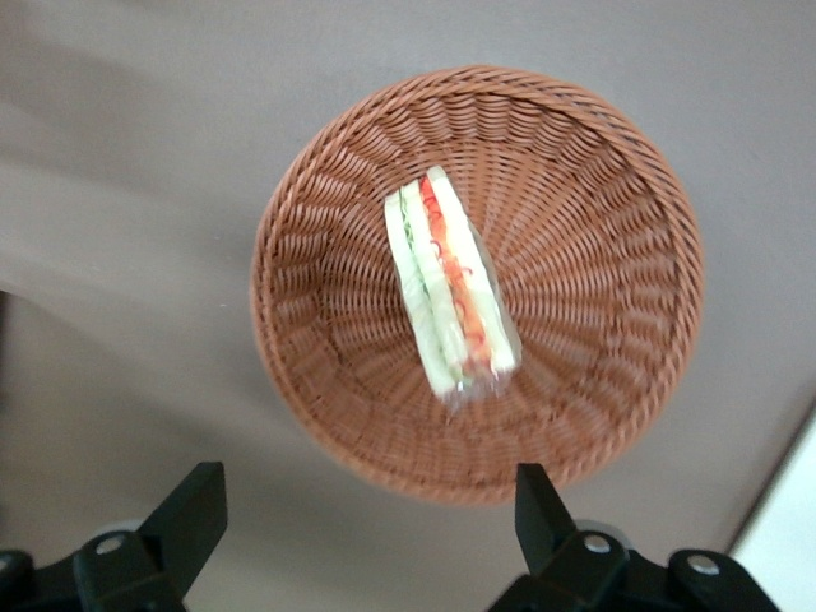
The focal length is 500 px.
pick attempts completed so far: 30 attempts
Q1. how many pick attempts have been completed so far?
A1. 30 attempts have been completed so far.

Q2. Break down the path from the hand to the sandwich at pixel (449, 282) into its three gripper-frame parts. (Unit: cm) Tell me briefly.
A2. The sandwich at pixel (449, 282) is 3.4 cm right, 5.0 cm up and 12.1 cm forward.

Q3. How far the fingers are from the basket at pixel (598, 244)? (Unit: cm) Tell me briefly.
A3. roughly 25.6 cm

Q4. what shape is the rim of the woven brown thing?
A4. it's round, close to a circle.

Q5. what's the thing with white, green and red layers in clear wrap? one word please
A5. sandwich

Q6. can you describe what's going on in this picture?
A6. a round wicker basket sits on a plain grey surface with a wrapped sandwich inside it. two black gripper fingers poke in from the bottom of the view.

